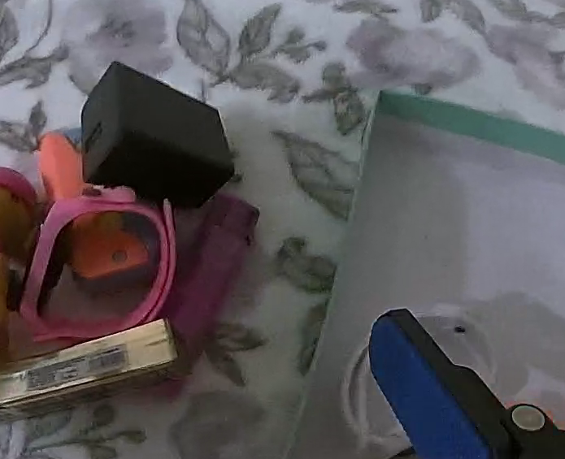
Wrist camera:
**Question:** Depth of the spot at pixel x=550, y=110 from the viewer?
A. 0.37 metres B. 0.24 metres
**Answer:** B

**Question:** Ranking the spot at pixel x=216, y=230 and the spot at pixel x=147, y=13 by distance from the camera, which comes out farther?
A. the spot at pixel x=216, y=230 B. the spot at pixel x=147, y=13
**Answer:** B

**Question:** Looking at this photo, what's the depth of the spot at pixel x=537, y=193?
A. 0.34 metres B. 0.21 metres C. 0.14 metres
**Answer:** B

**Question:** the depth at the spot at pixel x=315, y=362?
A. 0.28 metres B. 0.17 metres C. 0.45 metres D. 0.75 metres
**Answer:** B

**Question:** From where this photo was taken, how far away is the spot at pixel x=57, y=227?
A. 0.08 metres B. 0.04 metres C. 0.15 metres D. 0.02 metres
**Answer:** C

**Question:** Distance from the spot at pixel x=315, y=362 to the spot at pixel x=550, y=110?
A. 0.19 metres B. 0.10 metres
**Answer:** A

